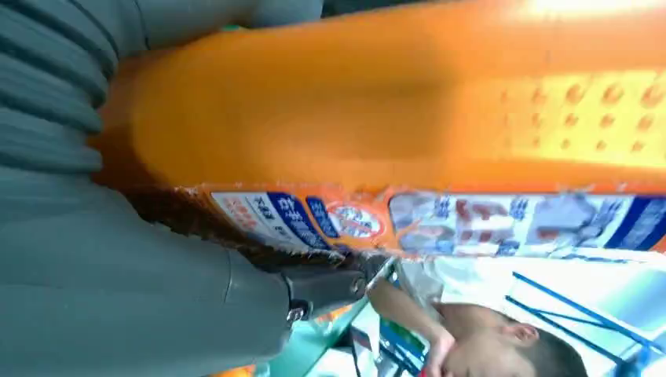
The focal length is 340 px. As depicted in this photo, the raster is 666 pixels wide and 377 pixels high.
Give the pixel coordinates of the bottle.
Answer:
(392,118)

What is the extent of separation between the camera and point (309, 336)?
2.435 feet
